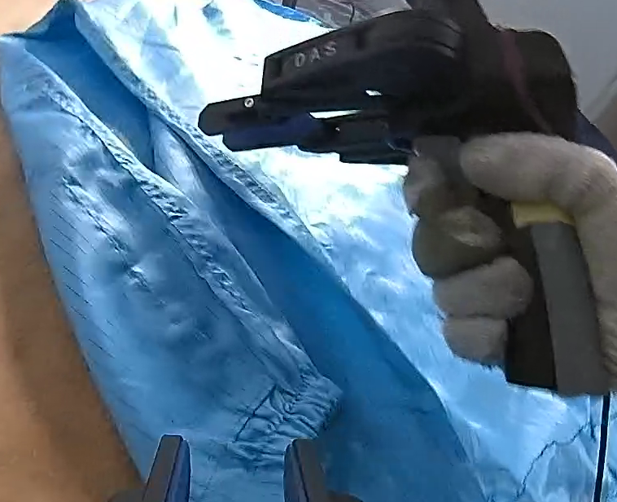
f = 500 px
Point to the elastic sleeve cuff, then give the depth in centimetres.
column 289, row 419, 18.7 cm

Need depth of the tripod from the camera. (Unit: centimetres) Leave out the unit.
No tripod in view.

